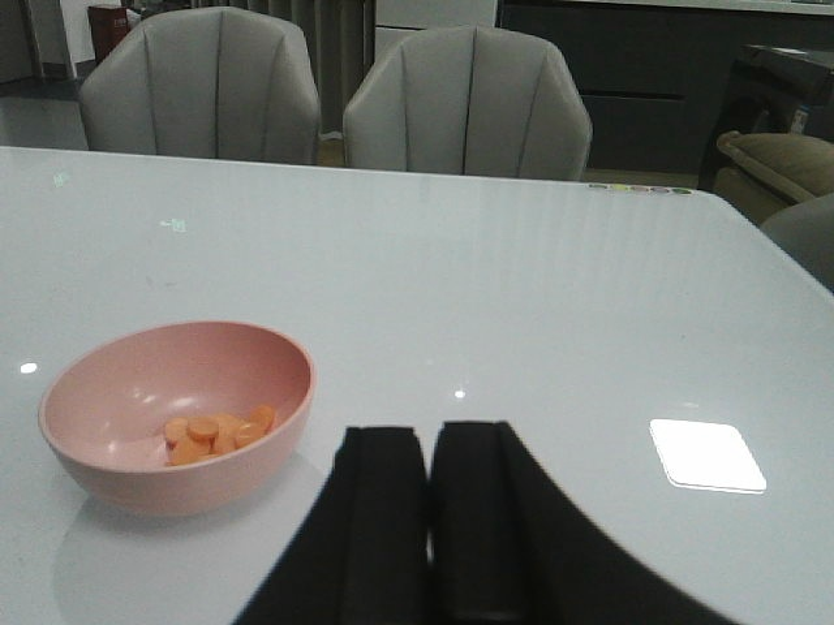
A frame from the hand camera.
1. Determine whether the bowl is narrower than 20 cm. Answer yes or no.
yes
